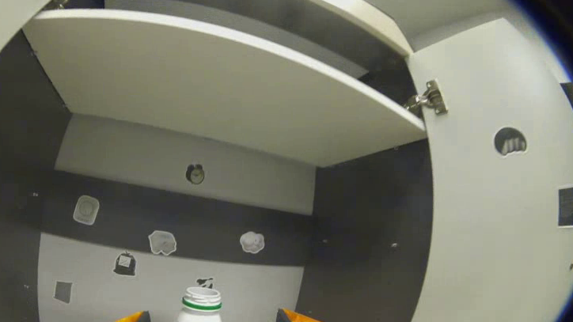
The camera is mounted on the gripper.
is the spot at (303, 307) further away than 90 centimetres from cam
No.
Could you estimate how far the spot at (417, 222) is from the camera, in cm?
Roughly 30 centimetres.
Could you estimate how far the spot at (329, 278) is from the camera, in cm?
Somewhere near 41 centimetres.
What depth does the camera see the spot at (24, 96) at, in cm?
Looks like 15 centimetres.
